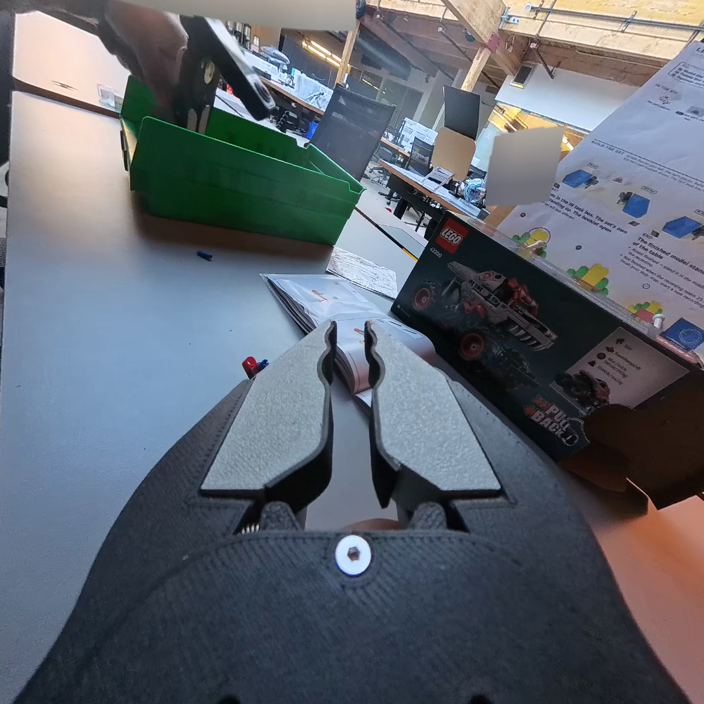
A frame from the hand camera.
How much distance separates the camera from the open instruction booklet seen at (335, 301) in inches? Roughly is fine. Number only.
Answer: 14
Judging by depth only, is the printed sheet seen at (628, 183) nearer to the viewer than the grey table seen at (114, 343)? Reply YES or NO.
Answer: NO
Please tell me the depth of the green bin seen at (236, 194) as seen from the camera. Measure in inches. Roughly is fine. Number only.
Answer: 15
